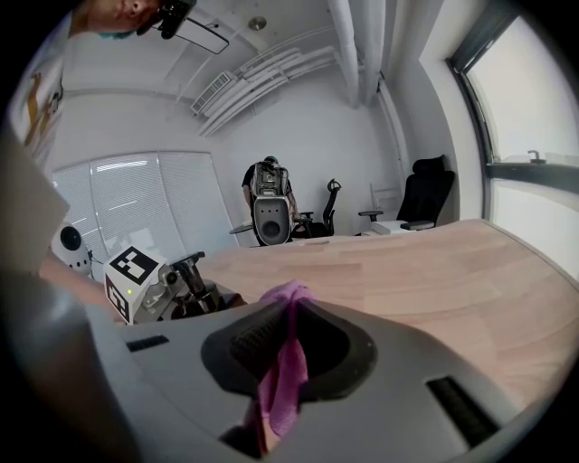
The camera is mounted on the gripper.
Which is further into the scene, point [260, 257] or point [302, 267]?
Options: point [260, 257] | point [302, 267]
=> point [260, 257]
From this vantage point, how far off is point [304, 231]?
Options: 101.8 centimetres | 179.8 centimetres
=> 179.8 centimetres
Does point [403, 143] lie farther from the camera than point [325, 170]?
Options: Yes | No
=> No
